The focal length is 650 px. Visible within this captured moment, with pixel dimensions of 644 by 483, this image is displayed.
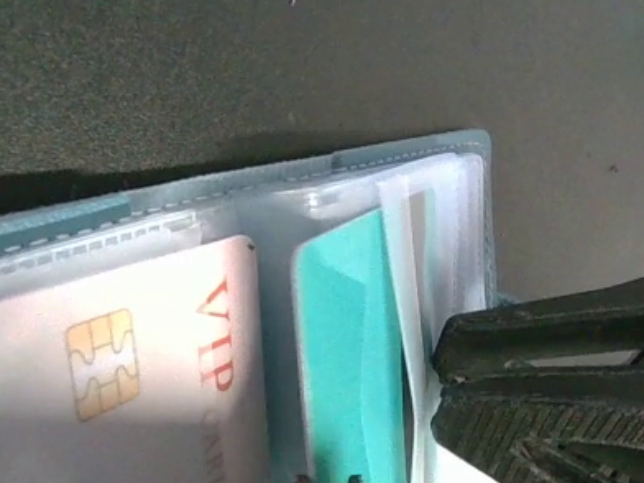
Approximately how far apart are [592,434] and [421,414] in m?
0.033

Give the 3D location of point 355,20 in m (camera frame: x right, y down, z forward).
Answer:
(0.006, -0.039, 0.117)

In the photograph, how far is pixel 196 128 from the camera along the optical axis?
0.304 feet

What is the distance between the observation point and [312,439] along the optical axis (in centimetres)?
9.7

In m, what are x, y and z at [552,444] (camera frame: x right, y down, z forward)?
(0.046, 0.040, 0.124)

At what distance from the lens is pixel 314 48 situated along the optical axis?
0.110 meters

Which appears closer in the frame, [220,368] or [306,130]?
[220,368]

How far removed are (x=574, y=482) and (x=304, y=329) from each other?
0.065 m

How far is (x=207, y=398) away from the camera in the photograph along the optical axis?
8.4 centimetres

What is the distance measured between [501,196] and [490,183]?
0.011 metres

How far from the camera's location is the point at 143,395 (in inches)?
3.00

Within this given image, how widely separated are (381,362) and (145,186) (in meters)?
0.051

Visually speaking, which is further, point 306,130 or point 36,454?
point 306,130

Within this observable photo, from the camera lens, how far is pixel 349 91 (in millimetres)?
118

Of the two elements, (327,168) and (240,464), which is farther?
(327,168)

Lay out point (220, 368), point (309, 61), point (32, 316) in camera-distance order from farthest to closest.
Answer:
point (309, 61)
point (220, 368)
point (32, 316)

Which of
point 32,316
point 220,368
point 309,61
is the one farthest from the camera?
point 309,61

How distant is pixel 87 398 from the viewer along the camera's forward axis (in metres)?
0.070

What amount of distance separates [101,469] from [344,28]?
0.082m

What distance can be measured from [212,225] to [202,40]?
2.7 centimetres

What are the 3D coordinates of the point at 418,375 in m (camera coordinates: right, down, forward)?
(0.019, 0.026, 0.125)

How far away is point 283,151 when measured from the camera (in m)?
0.107

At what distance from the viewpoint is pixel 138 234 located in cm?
7.6
